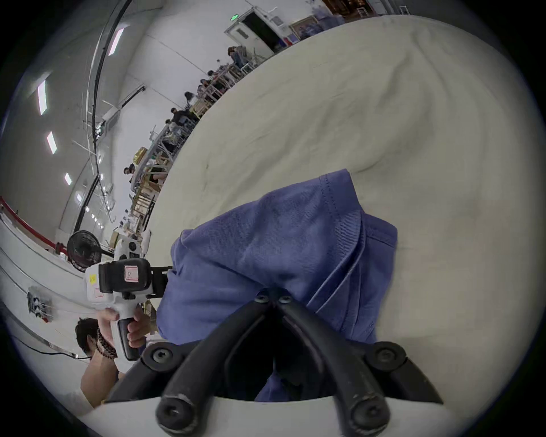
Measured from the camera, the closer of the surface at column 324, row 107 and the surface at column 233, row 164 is the surface at column 324, row 107.
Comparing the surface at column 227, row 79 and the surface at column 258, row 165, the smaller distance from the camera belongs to the surface at column 258, row 165.
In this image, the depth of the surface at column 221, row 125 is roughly 49.2 cm.
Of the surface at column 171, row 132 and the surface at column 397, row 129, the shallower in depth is the surface at column 397, row 129.
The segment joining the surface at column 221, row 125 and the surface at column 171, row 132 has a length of 690.5 cm.
